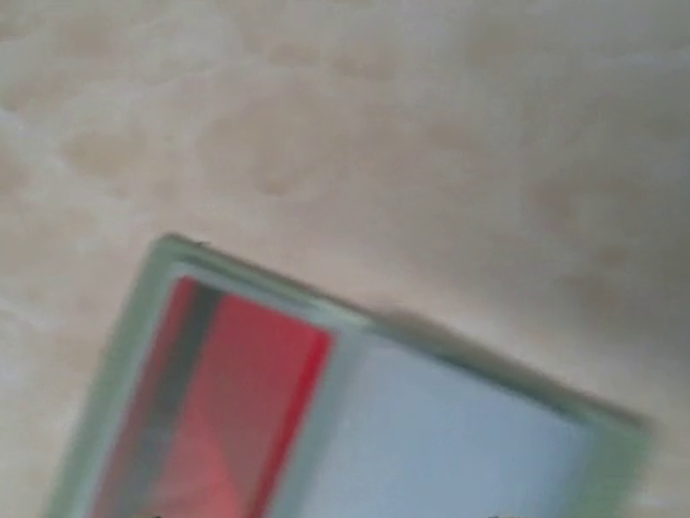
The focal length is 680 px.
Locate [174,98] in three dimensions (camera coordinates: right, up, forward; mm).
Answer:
(-58, 54, 231)

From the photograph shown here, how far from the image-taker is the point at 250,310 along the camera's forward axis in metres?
0.206

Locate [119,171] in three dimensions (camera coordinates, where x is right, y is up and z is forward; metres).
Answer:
(-0.078, 0.030, 0.232)

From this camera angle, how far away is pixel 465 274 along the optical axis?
0.652 ft

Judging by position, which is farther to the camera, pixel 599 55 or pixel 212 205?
pixel 212 205

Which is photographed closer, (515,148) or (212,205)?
(515,148)

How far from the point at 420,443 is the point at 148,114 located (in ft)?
0.465

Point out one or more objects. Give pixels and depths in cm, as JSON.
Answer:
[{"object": "card holder", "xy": [365, 463], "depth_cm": 18.9}]

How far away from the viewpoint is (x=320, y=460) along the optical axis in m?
0.192

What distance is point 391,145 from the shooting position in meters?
0.210

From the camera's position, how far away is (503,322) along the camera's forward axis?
194mm

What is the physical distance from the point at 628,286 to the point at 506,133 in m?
0.056

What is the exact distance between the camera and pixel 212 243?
220 millimetres

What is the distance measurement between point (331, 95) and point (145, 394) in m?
0.111

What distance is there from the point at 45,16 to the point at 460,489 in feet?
0.719

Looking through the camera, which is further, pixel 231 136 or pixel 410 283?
pixel 231 136

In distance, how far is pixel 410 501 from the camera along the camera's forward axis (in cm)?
18.5

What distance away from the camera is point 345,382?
7.68 inches
